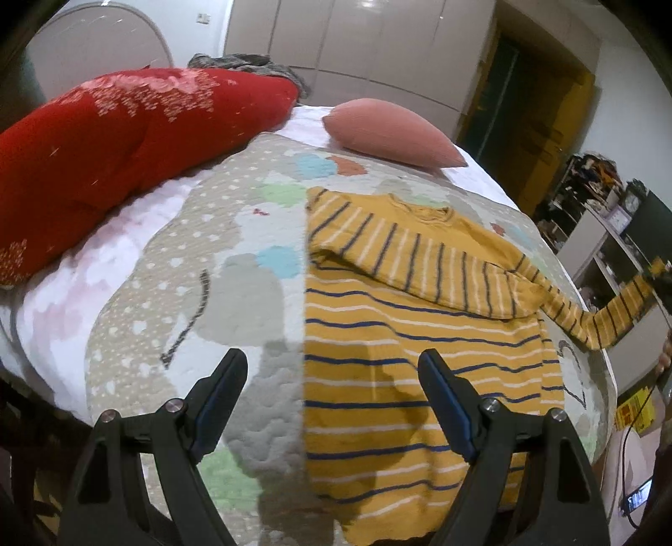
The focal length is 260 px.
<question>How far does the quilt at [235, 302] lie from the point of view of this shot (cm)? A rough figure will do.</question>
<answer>About 25 centimetres.</answer>
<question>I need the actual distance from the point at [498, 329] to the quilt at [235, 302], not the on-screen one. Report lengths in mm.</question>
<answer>Just about 323 millimetres.</answer>
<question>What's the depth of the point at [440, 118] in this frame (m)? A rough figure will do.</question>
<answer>1.78 metres or so.</answer>
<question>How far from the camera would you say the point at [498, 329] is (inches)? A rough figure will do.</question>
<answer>Around 11 inches.</answer>
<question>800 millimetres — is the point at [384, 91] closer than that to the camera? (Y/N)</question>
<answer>N</answer>
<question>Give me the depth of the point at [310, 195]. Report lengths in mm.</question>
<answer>Maybe 393 millimetres.</answer>
